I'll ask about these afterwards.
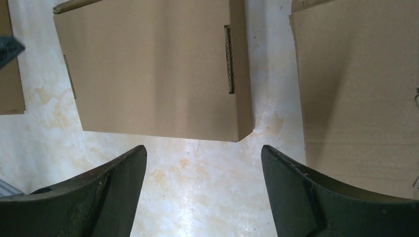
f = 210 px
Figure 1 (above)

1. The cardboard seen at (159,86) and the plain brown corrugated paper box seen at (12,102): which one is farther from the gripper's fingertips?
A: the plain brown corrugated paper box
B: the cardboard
A
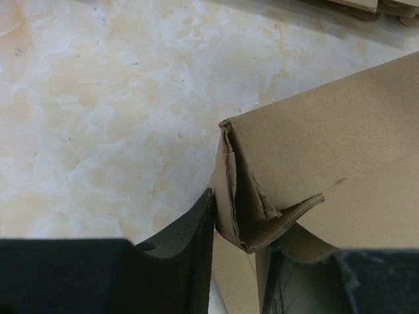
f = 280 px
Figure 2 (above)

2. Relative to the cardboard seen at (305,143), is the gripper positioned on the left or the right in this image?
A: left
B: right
A
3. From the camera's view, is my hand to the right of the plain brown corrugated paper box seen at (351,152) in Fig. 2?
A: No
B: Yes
A
